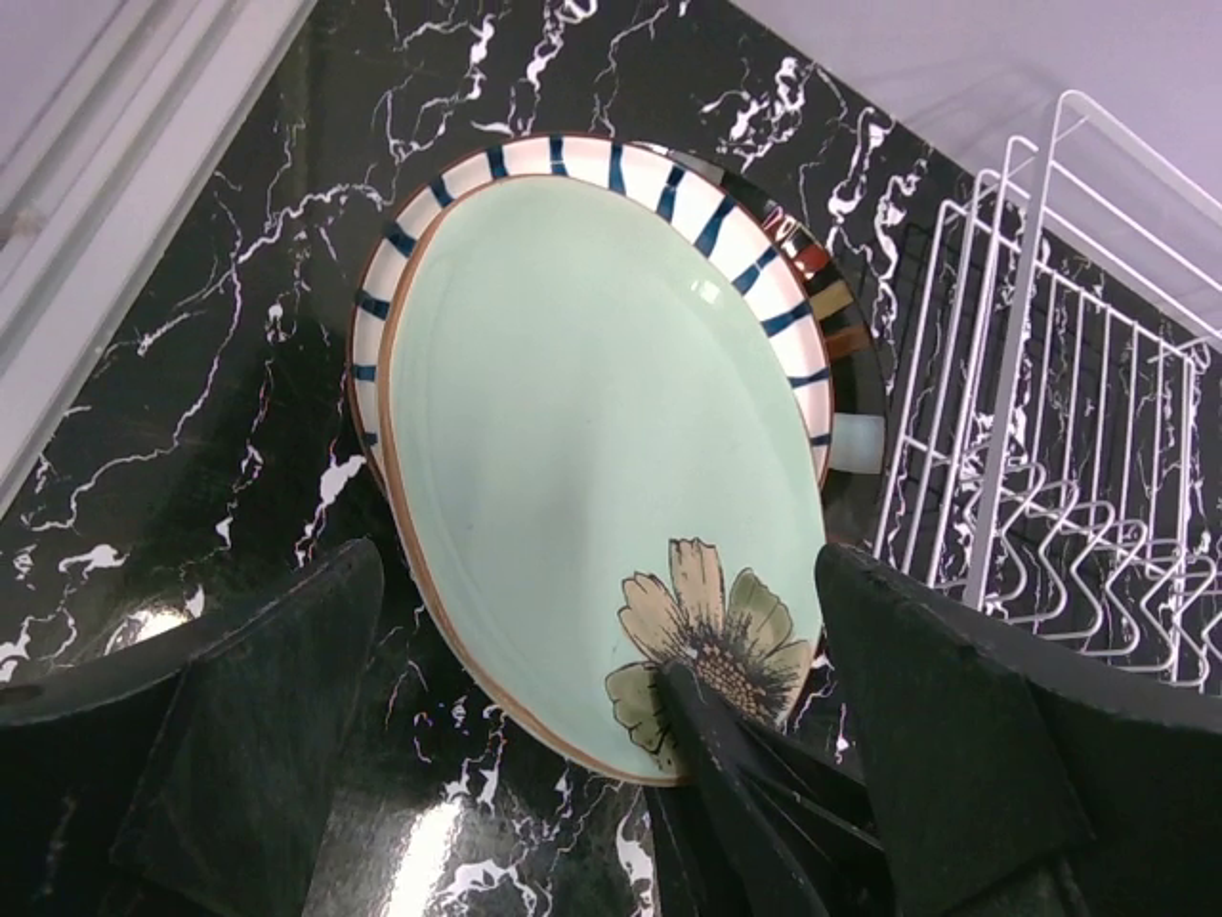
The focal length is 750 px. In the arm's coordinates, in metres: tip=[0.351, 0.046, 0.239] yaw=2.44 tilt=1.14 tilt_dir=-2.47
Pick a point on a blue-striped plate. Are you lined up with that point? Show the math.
Blue-striped plate: pixel (684, 199)
Going straight down, the gripper lands at: (517, 582)
Offset right in the image ≈ 0.083 m
Offset up in the image ≈ 0.173 m
Image right, in the arm's axes = (cos(yaw), sin(yaw)) = (cos(2.44), sin(2.44)) = (-0.764, 0.645)
Image up, in the arm's axes = (-sin(yaw), cos(yaw)) = (-0.645, -0.764)
Move = offset right × image right + offset up × image up = 0.083 × (-0.764, 0.645) + 0.173 × (-0.645, -0.764) = (-0.175, -0.079) m
Target = tip + move = (0.351, 0.046) + (-0.175, -0.079) = (0.176, -0.033) m
Distance to move = √((-0.175)² + (-0.079)²) = 0.192 m
Lined up (within 0.02 m)? 0.192 ≥ 0.02, so no
